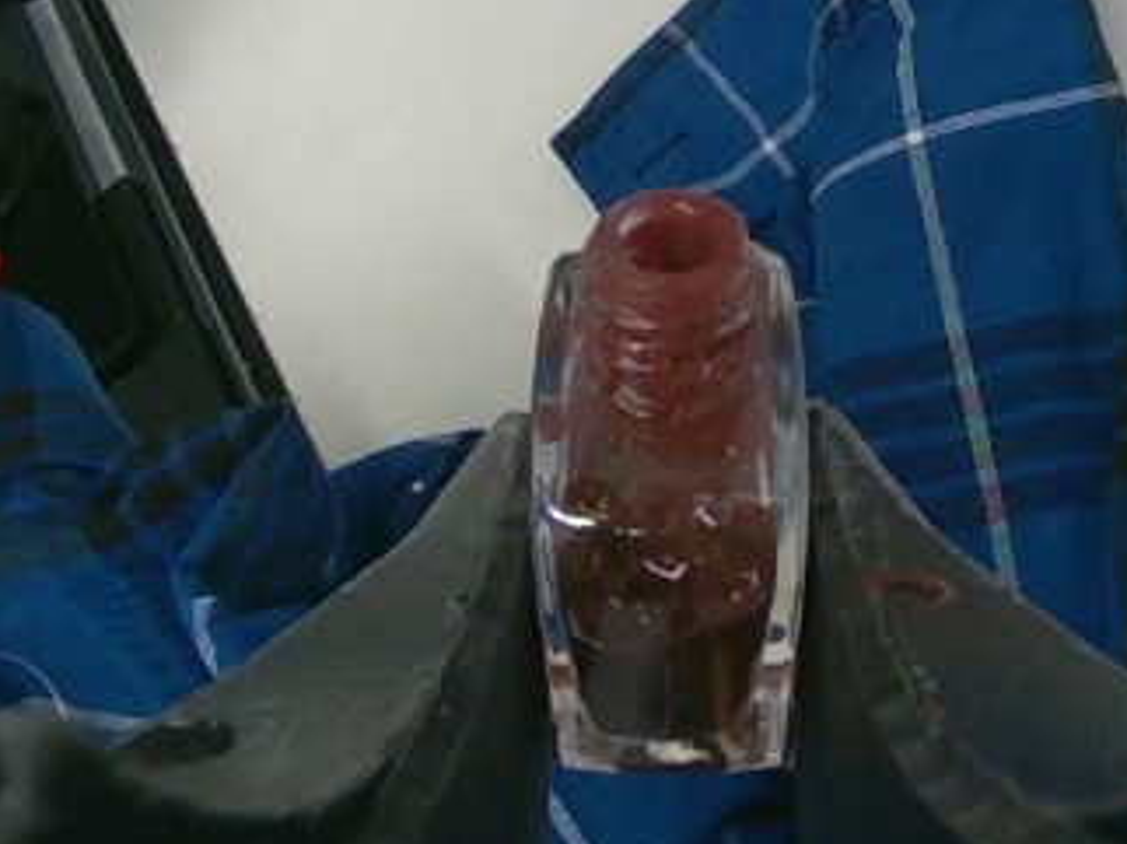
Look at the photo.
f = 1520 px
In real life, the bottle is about 4.6 centimeters long.
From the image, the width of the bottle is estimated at 2.1 centimeters.
